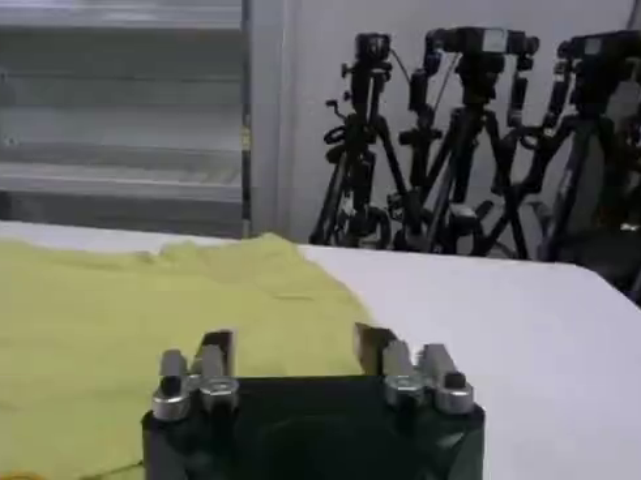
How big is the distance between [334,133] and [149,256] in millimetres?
886

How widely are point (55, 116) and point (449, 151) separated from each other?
46.53 inches

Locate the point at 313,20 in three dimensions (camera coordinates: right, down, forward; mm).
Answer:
(-22, -674, 1337)

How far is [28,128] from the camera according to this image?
1.313 m

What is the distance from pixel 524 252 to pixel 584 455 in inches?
40.93

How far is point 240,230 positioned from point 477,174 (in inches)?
28.58

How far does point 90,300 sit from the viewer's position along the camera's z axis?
361 mm

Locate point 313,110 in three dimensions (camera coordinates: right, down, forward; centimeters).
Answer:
(-2.4, -41.9, 140.7)

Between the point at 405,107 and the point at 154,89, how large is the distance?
0.771 m

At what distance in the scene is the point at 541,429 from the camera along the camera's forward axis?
0.858 ft

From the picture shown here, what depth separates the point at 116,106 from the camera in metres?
1.284

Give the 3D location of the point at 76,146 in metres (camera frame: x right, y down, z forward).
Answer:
(-0.760, -0.290, 1.290)

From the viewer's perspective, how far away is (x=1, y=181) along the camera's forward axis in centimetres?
98.7

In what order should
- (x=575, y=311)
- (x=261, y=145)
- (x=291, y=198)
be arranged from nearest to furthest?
1. (x=575, y=311)
2. (x=261, y=145)
3. (x=291, y=198)

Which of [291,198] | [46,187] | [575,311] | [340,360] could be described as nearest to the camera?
[340,360]

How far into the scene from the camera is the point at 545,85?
139.6cm

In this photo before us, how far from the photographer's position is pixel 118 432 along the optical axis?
0.765ft

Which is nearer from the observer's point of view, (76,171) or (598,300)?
(598,300)

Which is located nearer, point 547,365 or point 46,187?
point 547,365

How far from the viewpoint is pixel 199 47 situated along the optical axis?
3.998 feet

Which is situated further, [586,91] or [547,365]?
[586,91]

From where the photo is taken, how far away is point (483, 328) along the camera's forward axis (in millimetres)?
365

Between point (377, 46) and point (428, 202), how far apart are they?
424mm
